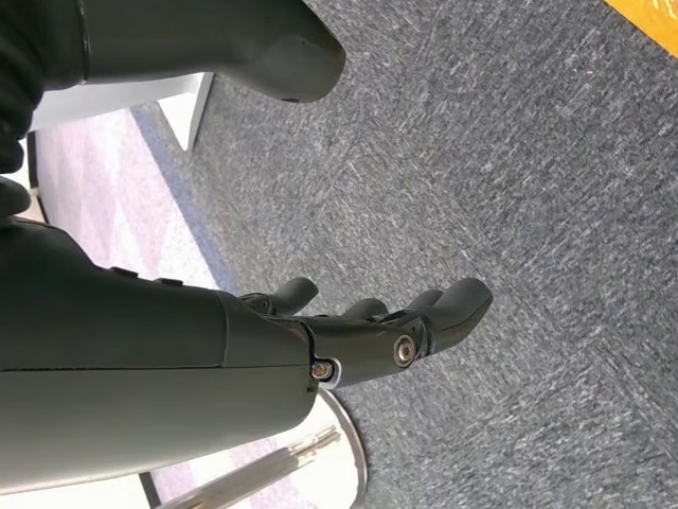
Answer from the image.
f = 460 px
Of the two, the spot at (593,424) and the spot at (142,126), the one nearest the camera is the spot at (593,424).
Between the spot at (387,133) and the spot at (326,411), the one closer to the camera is the spot at (387,133).
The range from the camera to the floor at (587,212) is 501 mm.
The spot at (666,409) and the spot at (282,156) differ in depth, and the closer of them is the spot at (666,409).
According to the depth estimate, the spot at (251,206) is 1053 mm from the camera.
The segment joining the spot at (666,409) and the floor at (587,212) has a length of 229 mm.
